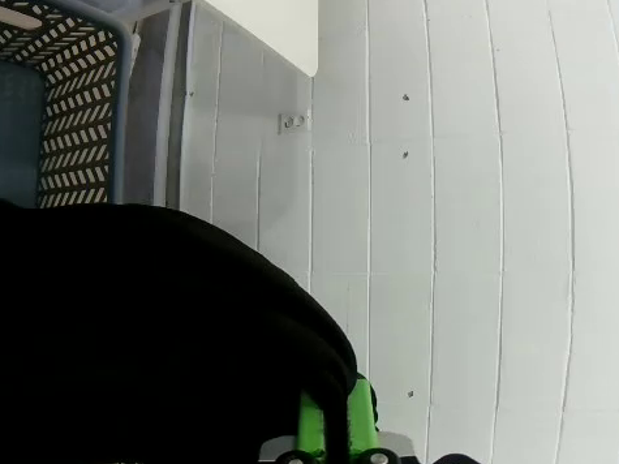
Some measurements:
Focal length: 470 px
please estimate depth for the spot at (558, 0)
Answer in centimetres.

Roughly 118 cm.

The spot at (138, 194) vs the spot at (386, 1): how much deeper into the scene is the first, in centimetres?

Roughly 22 cm.

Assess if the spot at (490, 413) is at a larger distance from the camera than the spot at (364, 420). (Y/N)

Y.

